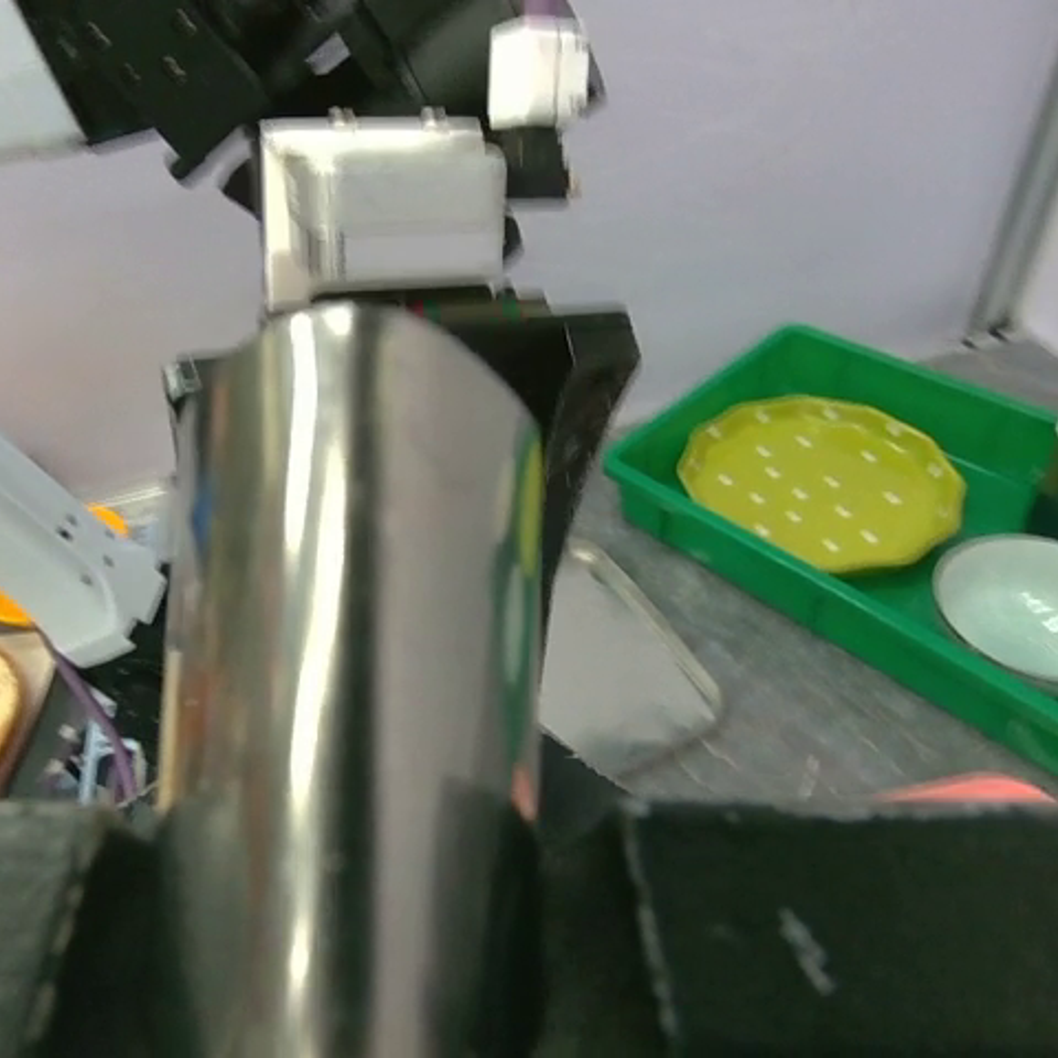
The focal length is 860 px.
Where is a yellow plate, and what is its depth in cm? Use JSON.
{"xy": [838, 483], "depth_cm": 66.1}
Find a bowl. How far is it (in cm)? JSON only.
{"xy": [1026, 600], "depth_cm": 53.0}
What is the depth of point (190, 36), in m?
0.24
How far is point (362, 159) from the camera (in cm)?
17.6
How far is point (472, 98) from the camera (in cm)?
25.2
